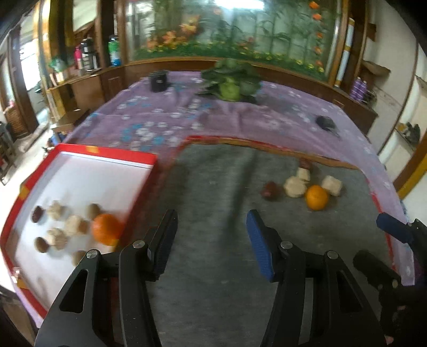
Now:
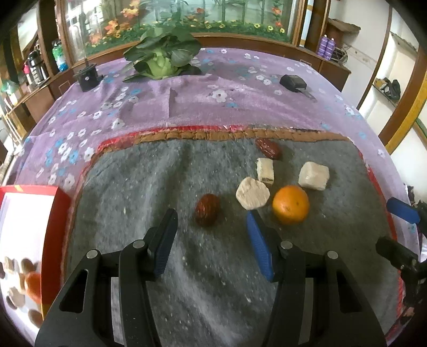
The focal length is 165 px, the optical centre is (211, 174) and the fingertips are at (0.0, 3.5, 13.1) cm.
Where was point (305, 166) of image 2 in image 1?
[327, 178]
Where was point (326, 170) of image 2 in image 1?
[340, 183]
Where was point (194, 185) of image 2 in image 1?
[260, 176]
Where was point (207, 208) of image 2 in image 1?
[270, 189]
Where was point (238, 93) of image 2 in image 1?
[287, 125]
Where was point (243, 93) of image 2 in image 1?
[290, 125]
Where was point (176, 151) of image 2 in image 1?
[249, 154]
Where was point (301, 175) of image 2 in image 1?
[323, 183]
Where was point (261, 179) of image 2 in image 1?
[300, 179]
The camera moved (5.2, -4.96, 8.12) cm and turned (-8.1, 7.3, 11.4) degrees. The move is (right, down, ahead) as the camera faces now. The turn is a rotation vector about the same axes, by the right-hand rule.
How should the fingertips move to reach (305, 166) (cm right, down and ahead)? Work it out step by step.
Same point in image 1: (327, 178)
Lens distortion: too large to triangulate
Estimated depth ≈ 14.6 cm
Right of the camera ≈ 9.4 cm
Down from the camera ≈ -0.8 cm
From the fingertips = (right, down, depth) - fingertips = (9.4, -0.8, 14.6) - (0.0, 3.5, 13.1) = (9.4, -4.3, 1.5) cm
Between the fingers? no
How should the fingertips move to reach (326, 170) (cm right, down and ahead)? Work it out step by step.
Same point in image 1: (340, 183)
Lens distortion: too large to triangulate
Estimated depth ≈ 13.8 cm
Right of the camera ≈ 11.7 cm
Down from the camera ≈ -0.4 cm
From the fingertips = (right, down, depth) - fingertips = (11.7, -0.4, 13.8) - (0.0, 3.5, 13.1) = (11.7, -3.9, 0.7) cm
Between the fingers? no
